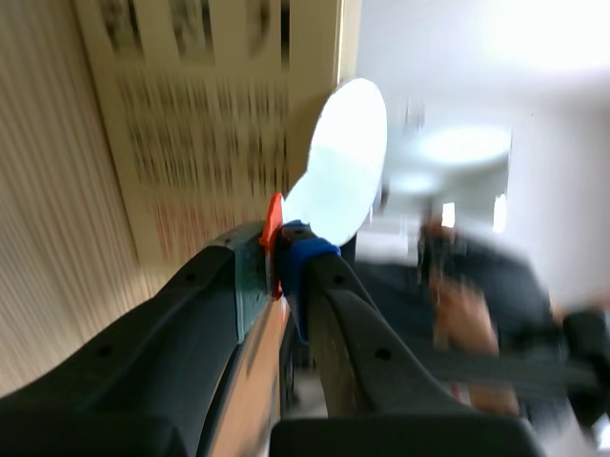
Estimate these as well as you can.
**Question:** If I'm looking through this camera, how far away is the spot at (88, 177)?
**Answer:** About 15.9 centimeters.

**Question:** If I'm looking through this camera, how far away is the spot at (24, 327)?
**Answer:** About 13.6 centimeters.

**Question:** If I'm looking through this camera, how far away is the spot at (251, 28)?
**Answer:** About 13.0 centimeters.

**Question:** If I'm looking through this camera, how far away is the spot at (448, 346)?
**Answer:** About 79.1 centimeters.

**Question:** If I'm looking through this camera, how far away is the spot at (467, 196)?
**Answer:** About 264.5 centimeters.

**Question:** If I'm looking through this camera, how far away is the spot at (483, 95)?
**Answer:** About 248.4 centimeters.

